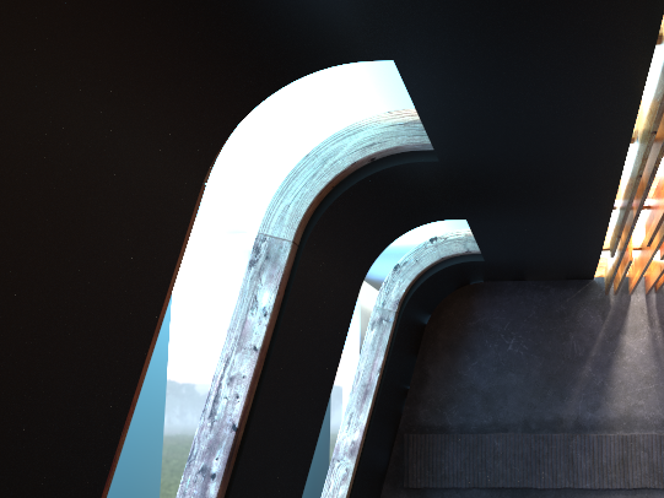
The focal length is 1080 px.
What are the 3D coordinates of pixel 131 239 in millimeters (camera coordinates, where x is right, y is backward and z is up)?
(-586, -3264, 32)

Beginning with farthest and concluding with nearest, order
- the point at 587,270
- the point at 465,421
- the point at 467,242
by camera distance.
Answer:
the point at 465,421 → the point at 587,270 → the point at 467,242

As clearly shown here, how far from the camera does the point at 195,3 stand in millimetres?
2882

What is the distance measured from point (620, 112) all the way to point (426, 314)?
18.0ft

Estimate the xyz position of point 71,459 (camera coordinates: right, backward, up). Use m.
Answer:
(-0.74, -3.29, -0.60)

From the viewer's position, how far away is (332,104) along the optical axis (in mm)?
6005

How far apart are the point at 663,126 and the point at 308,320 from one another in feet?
7.16

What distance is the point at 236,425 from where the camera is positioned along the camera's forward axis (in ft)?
16.2

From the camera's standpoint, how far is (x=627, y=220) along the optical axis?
6.31 m

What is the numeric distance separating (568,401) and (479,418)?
797 millimetres

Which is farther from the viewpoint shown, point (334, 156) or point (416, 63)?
point (334, 156)

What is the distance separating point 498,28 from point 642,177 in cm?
217

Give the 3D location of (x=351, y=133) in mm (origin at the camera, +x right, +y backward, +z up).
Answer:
(91, -5040, 543)

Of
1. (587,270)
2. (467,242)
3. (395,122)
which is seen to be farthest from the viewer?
(587,270)

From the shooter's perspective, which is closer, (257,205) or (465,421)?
(257,205)

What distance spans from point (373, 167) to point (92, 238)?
2274 mm

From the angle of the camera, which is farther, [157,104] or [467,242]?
[467,242]

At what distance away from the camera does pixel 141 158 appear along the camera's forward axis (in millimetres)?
3174

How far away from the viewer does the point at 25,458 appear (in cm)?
301

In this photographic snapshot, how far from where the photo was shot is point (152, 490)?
21.8 feet

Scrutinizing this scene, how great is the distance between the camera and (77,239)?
294 centimetres

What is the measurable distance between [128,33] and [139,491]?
4.15 metres

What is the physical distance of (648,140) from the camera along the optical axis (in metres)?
4.13
